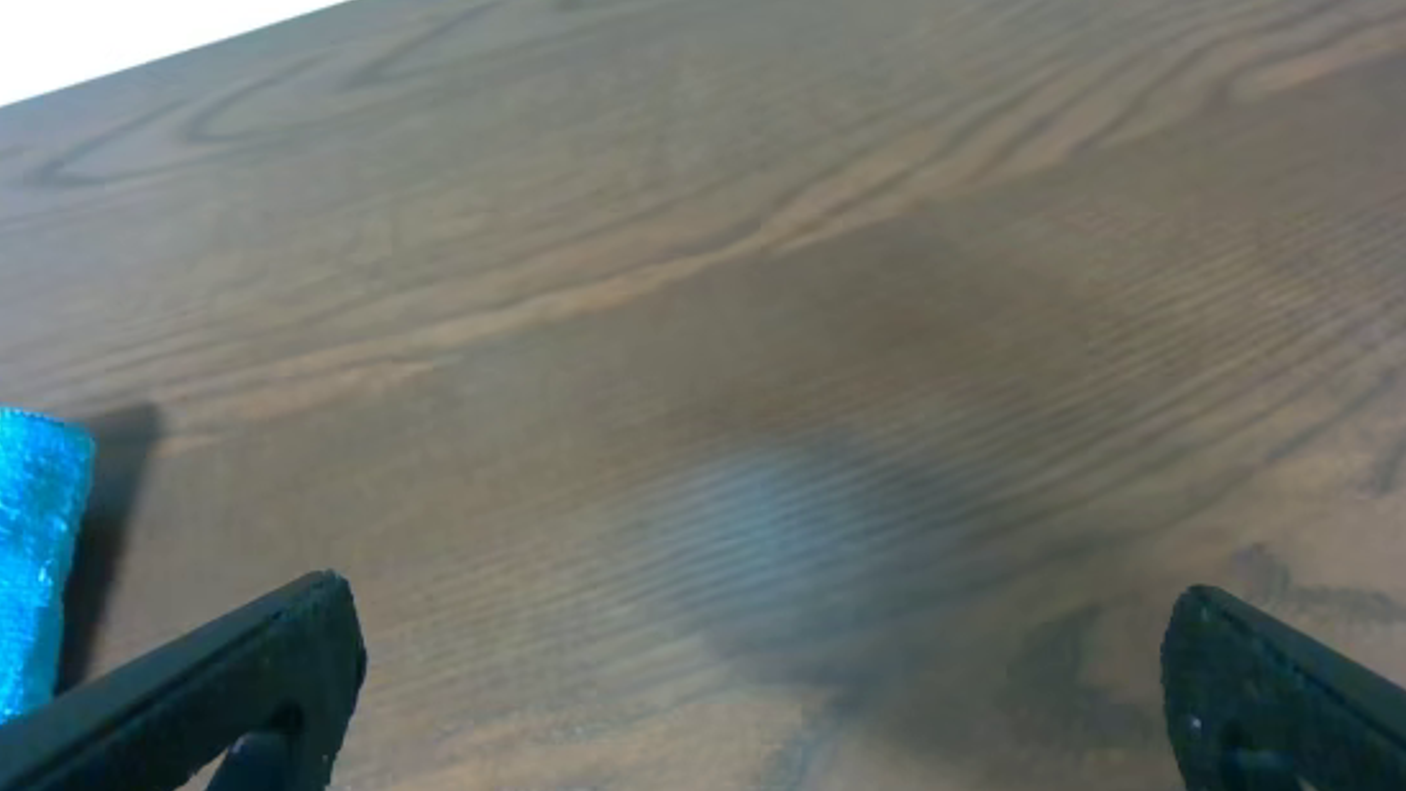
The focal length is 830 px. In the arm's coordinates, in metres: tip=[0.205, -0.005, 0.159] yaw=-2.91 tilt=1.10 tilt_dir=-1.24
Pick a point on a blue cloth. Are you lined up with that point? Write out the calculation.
Blue cloth: pixel (19, 456)
Where the gripper would land if lowered straight down: below the image
Gap right in the image ~ -0.291 m
Gap up in the image ~ 0.117 m
Image right, in the arm's axes = (cos(yaw), sin(yaw)) = (cos(-2.91), sin(-2.91)) = (-0.973, -0.230)
Image up, in the arm's axes = (-sin(yaw), cos(yaw)) = (0.230, -0.973)
Move = gap right * image right + gap up * image up = -0.291 * (-0.973, -0.230) + 0.117 * (0.230, -0.973) = (0.310, -0.047) m
New position = tip + move = (0.205, -0.005) + (0.310, -0.047) = (0.515, -0.052) m
Distance to move = sqrt(0.310**2 + (-0.047)**2) = 0.314 m
Lined up (within 0.02 m)? 0.314 >= 0.02, so no
